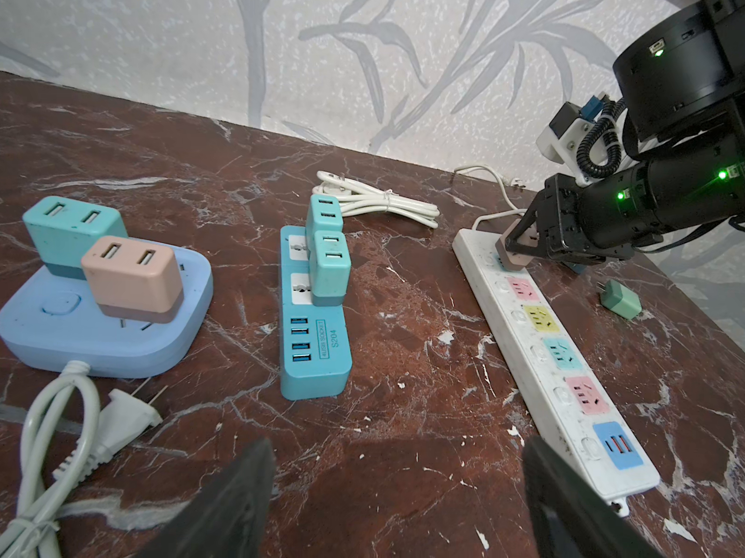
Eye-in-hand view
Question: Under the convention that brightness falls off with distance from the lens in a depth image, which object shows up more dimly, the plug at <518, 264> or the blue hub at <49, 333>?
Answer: the plug

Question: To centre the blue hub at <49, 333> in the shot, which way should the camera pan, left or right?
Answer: left

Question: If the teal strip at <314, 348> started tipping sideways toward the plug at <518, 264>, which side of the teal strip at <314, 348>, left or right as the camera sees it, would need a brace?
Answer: right

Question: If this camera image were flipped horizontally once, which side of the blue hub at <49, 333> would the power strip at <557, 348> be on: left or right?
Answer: left

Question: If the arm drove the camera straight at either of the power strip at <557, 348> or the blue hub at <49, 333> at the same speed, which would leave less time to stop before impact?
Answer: the blue hub

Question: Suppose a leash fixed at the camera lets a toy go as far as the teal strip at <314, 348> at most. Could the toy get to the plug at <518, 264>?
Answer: no

